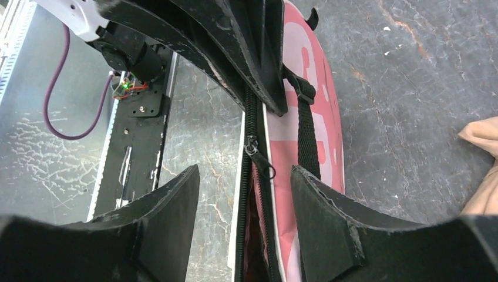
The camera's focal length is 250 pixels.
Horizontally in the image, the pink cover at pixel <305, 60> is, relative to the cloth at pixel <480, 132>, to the left.
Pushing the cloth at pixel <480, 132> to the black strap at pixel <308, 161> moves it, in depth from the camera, closer
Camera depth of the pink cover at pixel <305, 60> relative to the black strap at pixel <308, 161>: farther.
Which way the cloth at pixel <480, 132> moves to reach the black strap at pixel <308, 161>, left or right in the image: left.
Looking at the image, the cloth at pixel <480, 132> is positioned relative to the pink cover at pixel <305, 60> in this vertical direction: down.
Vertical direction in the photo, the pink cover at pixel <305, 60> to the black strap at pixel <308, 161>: down.
